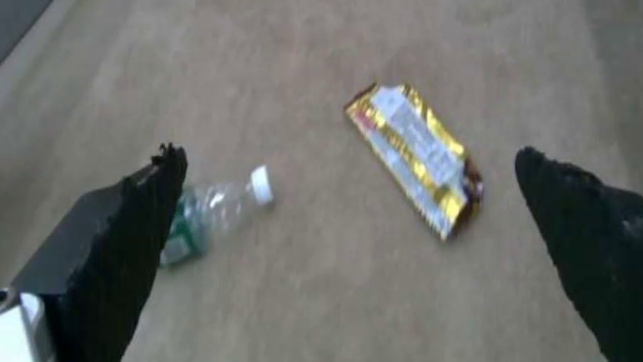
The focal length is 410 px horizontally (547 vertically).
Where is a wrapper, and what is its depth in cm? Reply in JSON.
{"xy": [418, 158], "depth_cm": 43.7}
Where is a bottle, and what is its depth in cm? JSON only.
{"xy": [214, 212], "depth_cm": 44.9}
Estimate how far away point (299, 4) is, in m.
0.665
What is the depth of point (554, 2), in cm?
50.7
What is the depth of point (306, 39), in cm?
61.3
